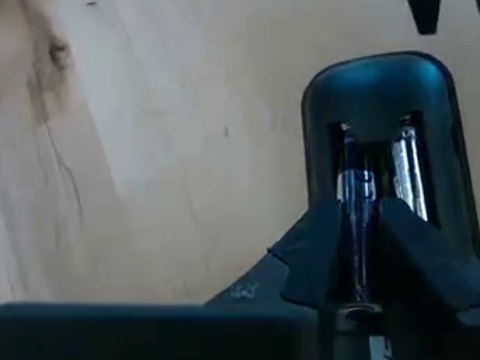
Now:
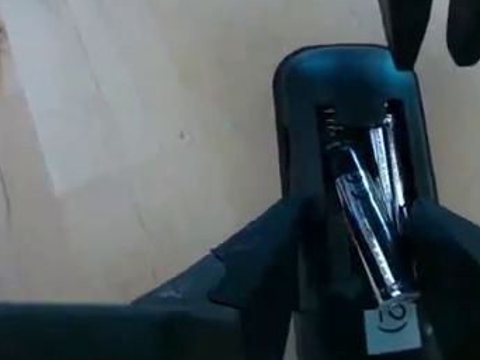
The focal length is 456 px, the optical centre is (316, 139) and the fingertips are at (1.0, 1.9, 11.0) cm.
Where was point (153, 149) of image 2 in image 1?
[201, 146]
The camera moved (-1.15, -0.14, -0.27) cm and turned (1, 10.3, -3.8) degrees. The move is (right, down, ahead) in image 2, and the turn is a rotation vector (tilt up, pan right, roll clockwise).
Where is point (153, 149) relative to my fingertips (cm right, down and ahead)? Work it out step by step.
Same point in image 1: (201, 146)
Lens distortion: small
With the camera's turn undone = (201, 146) rotated by (-1, -10.3, 3.8) degrees = (108, 144)
Disparity in x = 108 - 153 = -45 px
Pixels from centre = 108 - 316 = -208 px
Depth = (focal length · move right - pixels from centre · move ahead) / disparity = (456 · (-1.15) - (-208) · (-0.27)) / (-45) = (-524.4 - 56.16) / (-45) = -580.56 / (-45) = 12.9 cm
Right of the camera = (x - centre x) · depth / focal length = (153 - 316) · 12.9 / 456 = -4.6 cm
Down from the camera = (y - centre y) · depth / focal length = (149 - 139) · 12.9 / 456 = 0.3 cm
From the fingertips = (right, down, depth) - fingertips = (-4.6, 0.3, 12.9) - (1.0, 1.9, 11.0) = (-5.6, -1.6, 1.9) cm
Between the fingers? no
